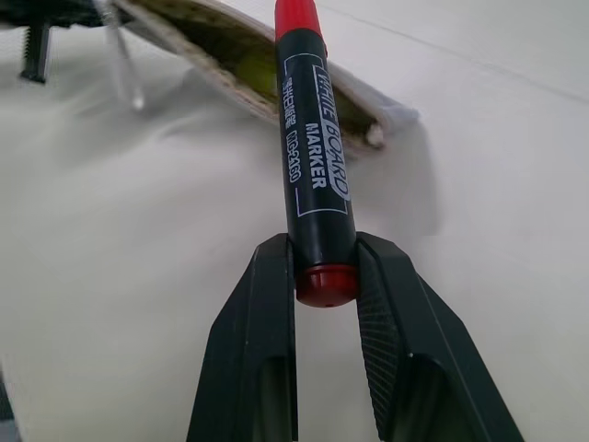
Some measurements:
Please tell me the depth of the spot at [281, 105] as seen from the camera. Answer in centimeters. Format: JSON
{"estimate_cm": 11.8}
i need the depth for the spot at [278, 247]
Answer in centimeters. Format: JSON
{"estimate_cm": 8.7}
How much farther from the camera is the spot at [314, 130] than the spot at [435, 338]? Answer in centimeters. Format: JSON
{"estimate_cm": 4.3}
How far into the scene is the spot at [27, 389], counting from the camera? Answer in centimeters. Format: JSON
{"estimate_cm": 14.5}
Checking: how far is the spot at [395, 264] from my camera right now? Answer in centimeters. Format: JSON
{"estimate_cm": 7.6}
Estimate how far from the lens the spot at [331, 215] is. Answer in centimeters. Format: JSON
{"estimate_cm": 9.3}
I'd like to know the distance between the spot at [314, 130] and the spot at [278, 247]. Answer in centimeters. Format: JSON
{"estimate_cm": 3.8}
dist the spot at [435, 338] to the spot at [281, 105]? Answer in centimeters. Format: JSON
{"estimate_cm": 8.5}
